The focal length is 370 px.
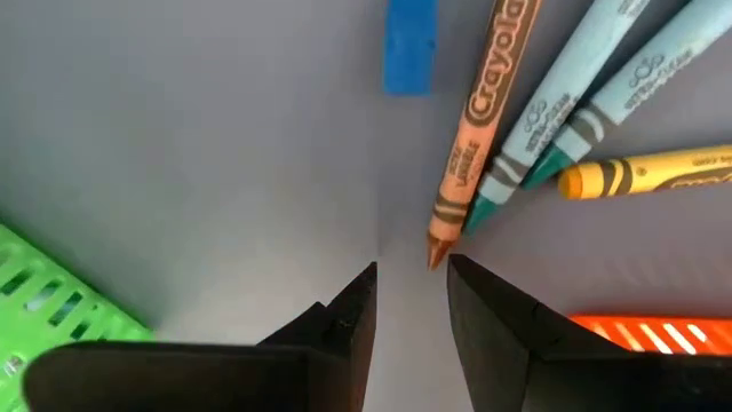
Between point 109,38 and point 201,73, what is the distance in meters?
0.021

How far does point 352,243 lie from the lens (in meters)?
0.109

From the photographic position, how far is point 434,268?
0.361ft

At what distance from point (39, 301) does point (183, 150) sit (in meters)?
0.062

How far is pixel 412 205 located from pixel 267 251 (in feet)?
0.151

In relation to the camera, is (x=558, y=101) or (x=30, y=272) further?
(x=30, y=272)

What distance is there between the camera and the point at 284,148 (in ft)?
0.308

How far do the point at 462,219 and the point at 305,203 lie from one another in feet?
0.139

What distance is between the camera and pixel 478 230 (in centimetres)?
10.4

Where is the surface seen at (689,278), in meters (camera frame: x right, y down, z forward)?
(0.096, 0.021, 0.110)

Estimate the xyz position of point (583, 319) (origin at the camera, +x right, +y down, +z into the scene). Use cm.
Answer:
(7.0, 3.6, 11.9)

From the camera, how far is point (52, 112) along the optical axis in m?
0.091

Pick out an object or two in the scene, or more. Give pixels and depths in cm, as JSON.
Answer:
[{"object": "orange-brown crayon", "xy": [480, 115], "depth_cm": 7.9}, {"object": "yellow crayon", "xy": [652, 173], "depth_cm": 8.4}]

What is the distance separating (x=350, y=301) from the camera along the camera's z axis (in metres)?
0.074

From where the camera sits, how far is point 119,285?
12.2 centimetres

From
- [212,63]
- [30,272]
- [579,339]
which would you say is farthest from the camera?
[30,272]

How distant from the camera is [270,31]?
3.12 inches

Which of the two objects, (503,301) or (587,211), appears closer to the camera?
(503,301)
